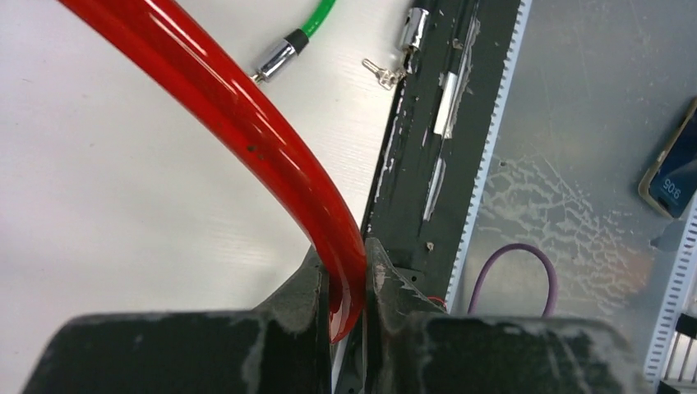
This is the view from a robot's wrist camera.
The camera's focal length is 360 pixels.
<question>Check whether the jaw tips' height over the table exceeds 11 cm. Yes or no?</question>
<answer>Yes</answer>
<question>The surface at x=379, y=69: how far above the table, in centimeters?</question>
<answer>0.0 cm</answer>
